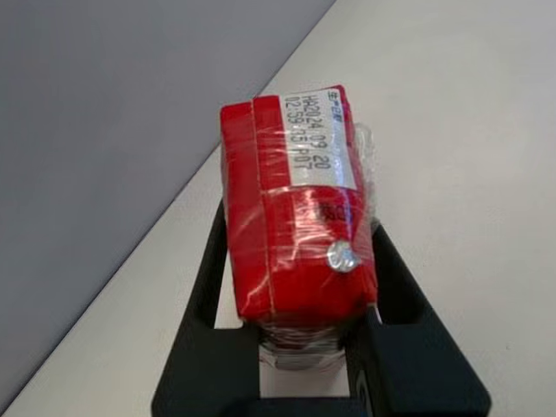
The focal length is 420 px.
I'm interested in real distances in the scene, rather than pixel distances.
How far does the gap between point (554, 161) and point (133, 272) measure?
0.596ft

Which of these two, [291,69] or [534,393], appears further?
[291,69]

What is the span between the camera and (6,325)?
14.7 cm

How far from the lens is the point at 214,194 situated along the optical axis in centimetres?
19.1

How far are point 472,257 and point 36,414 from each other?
18.1 cm

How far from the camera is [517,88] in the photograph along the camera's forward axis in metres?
0.191

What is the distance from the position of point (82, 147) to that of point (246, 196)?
8.6 cm

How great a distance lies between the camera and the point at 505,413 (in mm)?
137

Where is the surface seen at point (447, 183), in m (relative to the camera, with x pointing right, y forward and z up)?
(0.070, 0.176, 0.010)

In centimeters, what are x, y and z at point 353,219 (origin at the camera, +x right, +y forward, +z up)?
(1.4, 8.0, -0.2)

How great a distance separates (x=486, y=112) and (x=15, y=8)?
18.0 cm

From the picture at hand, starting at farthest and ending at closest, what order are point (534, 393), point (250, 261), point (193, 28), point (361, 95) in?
point (361, 95), point (193, 28), point (534, 393), point (250, 261)

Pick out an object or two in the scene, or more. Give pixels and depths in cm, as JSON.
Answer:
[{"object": "milk", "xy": [296, 216], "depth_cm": 7.9}]

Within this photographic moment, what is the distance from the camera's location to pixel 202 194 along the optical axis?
192mm

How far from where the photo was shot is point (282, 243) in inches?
3.05

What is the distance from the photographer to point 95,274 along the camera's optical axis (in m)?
0.175

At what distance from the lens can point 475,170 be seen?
0.177 m

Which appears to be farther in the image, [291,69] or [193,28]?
[291,69]
